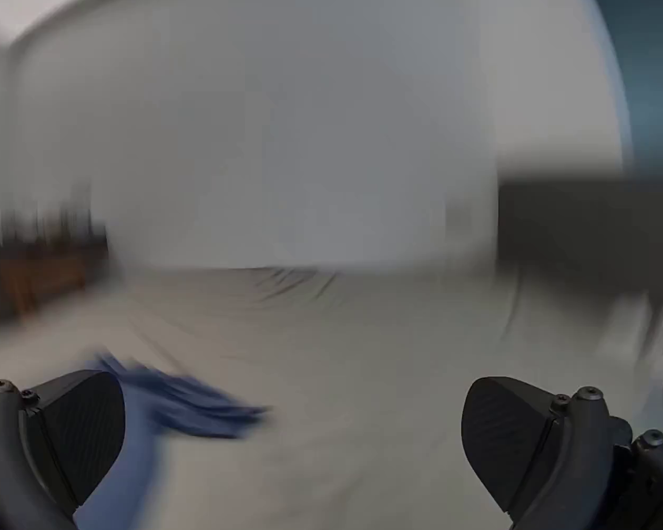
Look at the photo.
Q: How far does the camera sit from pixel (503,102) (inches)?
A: 57.0 in
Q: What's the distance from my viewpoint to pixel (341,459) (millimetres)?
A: 443 mm
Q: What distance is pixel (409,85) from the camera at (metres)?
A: 1.385 m
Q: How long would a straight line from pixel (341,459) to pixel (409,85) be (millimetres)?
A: 1641 mm
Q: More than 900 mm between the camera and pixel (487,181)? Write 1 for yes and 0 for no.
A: 1
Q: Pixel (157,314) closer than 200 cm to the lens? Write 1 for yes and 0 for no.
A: 1
